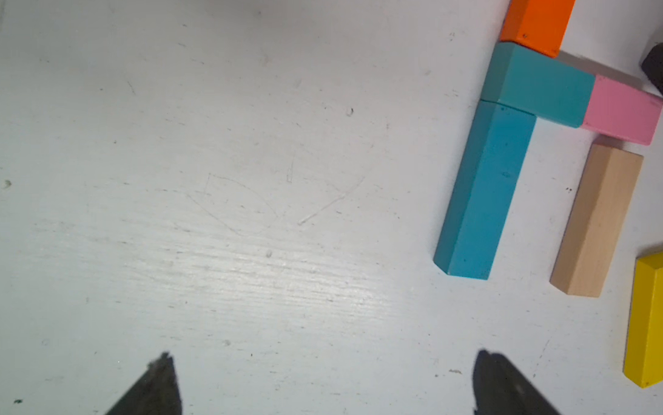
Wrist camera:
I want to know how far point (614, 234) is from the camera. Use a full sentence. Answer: The distance between the lens and point (614, 234) is 25.5 centimeters.
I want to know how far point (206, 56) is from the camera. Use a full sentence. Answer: The distance between the lens and point (206, 56) is 16.7 centimeters.
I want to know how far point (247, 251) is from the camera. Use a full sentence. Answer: The distance between the lens and point (247, 251) is 20.1 centimeters.
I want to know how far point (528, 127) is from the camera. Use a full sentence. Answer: The distance between the lens and point (528, 127) is 21.3 centimeters.
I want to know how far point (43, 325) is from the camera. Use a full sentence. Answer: The distance between the lens and point (43, 325) is 18.5 centimeters.
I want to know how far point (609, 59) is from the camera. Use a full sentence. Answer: The distance between the lens and point (609, 59) is 23.2 centimeters.
